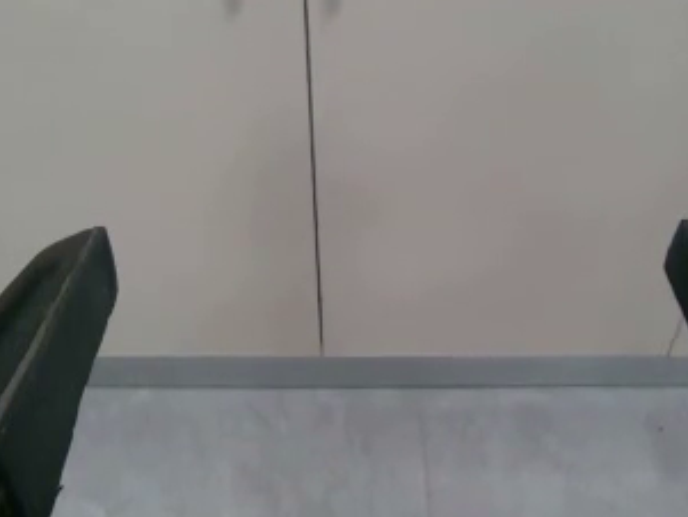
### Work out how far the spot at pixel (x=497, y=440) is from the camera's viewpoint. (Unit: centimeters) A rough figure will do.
96

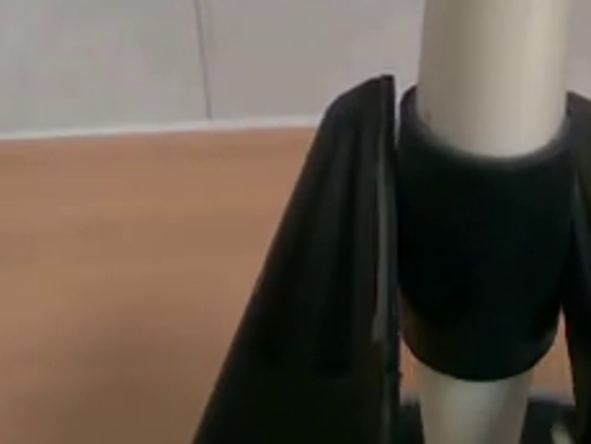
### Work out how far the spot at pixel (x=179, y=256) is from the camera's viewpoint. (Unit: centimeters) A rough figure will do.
54

